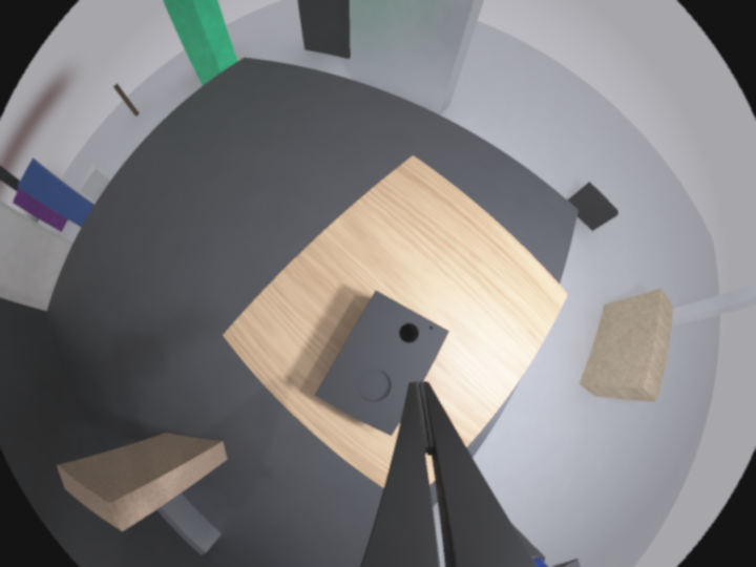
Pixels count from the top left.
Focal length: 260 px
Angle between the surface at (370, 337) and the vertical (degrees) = 90
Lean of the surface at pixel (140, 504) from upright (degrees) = 0
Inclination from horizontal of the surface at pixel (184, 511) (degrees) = 90
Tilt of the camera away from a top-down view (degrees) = 14
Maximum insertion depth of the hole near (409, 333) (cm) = 4
